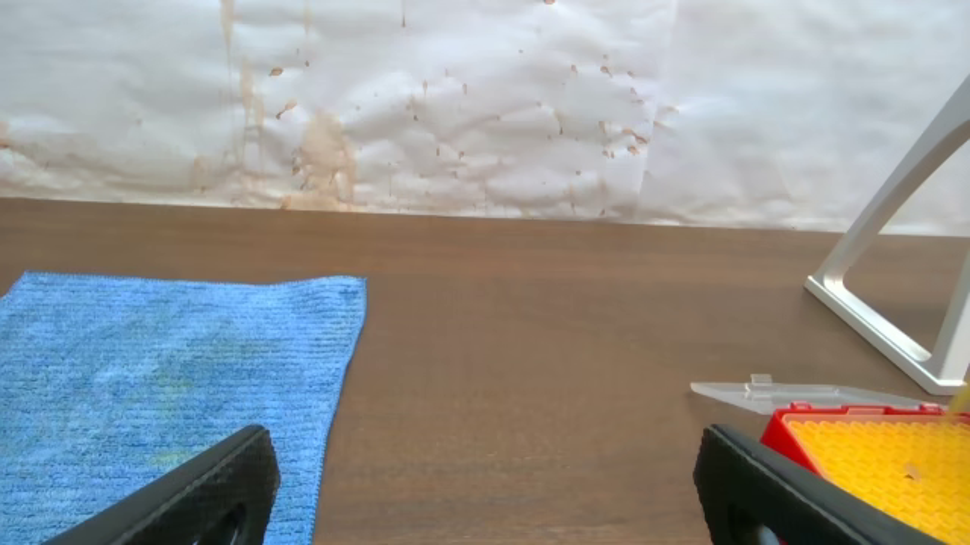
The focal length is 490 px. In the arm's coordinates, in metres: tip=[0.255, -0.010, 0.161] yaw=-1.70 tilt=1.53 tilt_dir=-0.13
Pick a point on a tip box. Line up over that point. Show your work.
Tip box: pixel (879, 456)
Spot straight below the gripper: below the image
Gap right in the image: about 0.211 m
Gap up in the image: about 0.121 m
Image right, in the arm's axes = (cos(yaw), sin(yaw)) = (cos(-1.70), sin(-1.70)) = (-0.129, -0.992)
Image up, in the arm's axes = (-sin(yaw), cos(yaw)) = (0.992, -0.129)
Move = gap right * image right + gap up * image up = 0.211 * (-0.129, -0.992) + 0.121 * (0.992, -0.129) = (0.093, -0.225) m
Target = tip + move = (0.255, -0.010) + (0.093, -0.225) = (0.348, -0.235) m
Distance to move = sqrt(0.093^2 + (-0.225)^2) = 0.243 m
Lined up to begin with (within 0.02 m)? 0.243 >= 0.02, so no
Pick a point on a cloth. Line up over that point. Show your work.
Cloth: pixel (153, 380)
Spot straight below the gripper: below the image
Gap right in the image: about -0.217 m
Gap up in the image: about 0.172 m
Image right, in the arm's axes = (cos(yaw), sin(yaw)) = (cos(-1.70), sin(-1.70)) = (-0.129, -0.992)
Image up, in the arm's axes = (-sin(yaw), cos(yaw)) = (0.992, -0.129)
Move = gap right * image right + gap up * image up = -0.217 * (-0.129, -0.992) + 0.172 * (0.992, -0.129) = (0.199, 0.193) m
Target = tip + move = (0.255, -0.010) + (0.199, 0.193) = (0.454, 0.183) m
Distance to move = sqrt(0.199^2 + 0.193^2) = 0.277 m
Lined up to begin with (within 0.02 m)? 0.277 >= 0.02, so no
